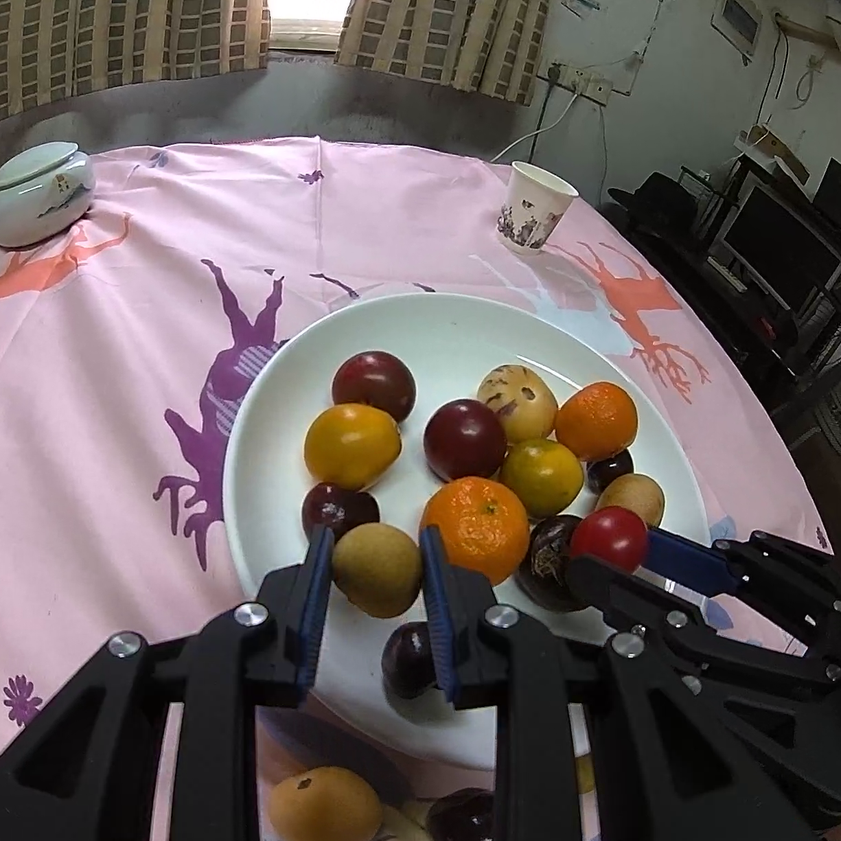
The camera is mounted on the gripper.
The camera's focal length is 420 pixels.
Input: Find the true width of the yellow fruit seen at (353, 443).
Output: approx. 0.038 m
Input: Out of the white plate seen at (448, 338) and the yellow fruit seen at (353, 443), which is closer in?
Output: the yellow fruit
